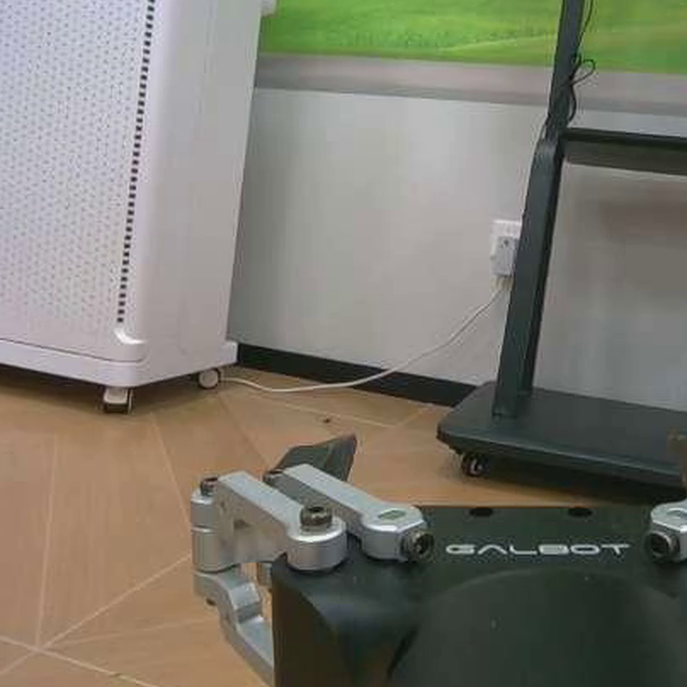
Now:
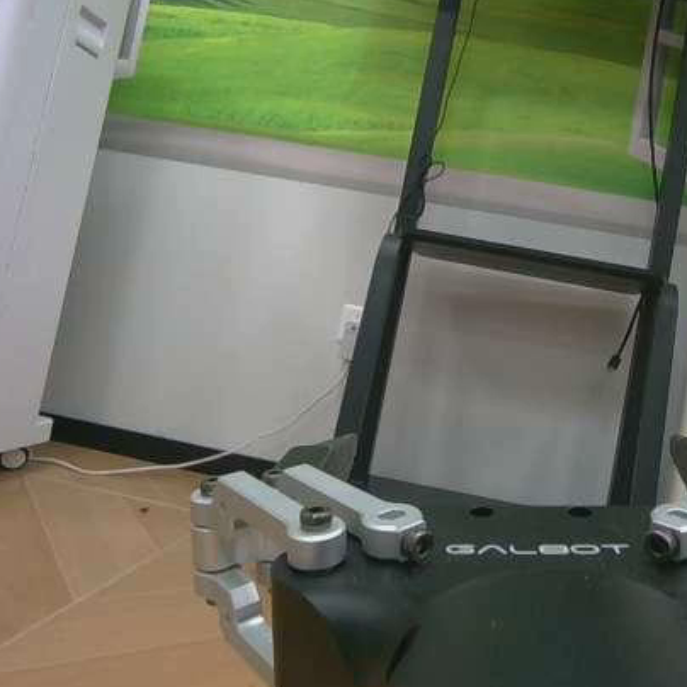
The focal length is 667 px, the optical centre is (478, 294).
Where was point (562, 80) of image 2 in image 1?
out of view
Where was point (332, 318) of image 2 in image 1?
[485, 235]
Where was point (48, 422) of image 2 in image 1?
[234, 345]
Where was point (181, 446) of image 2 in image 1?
[345, 366]
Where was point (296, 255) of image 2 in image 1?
[445, 175]
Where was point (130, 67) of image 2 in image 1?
[271, 3]
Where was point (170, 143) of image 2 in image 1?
[315, 75]
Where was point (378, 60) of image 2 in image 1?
out of view
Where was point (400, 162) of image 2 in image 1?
[545, 69]
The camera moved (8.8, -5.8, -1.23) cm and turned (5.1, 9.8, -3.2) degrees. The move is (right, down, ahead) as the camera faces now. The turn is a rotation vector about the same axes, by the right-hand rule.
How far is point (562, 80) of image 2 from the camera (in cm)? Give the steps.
In image 1: out of view, so can't triangulate
Estimated depth: about 146.5 cm
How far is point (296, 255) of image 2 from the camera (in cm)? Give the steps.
In image 1: (445, 175)
Lens distortion: small
With the camera's turn undone = (445, 175) rotated by (-5.1, -9.8, 3.2) degrees = (335, 229)
Parallax in x = 335 - 296 = 39 px
Pixels from centre = 335 - 478 = -143 px
Depth = (focal length * move right - pixels from centre * move ahead) / parallax = (667 * 8.8 - (-143) * (-1.23)) / 39 = (5869.6 - 175.89) / 39 = 5693.71 / 39 = 146.0 cm
